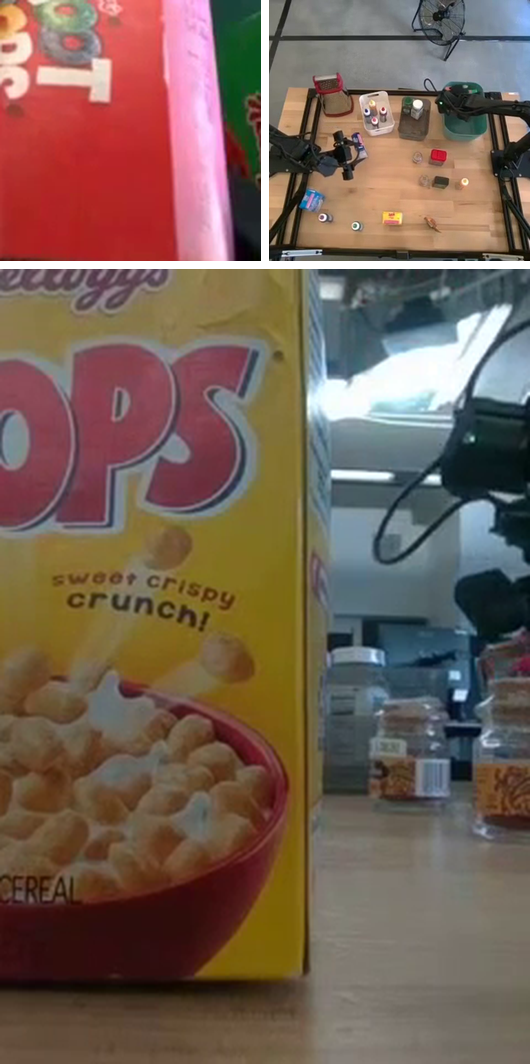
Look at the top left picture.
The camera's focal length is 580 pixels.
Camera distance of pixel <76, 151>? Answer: ~64 millimeters
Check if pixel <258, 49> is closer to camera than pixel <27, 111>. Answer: Nope
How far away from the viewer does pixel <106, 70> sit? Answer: ~70 millimeters
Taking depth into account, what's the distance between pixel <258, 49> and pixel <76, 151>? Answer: ~77 millimeters
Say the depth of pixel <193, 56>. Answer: ~76 millimeters
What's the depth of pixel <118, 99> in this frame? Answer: ~69 millimeters
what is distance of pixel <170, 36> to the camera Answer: ~75 millimeters
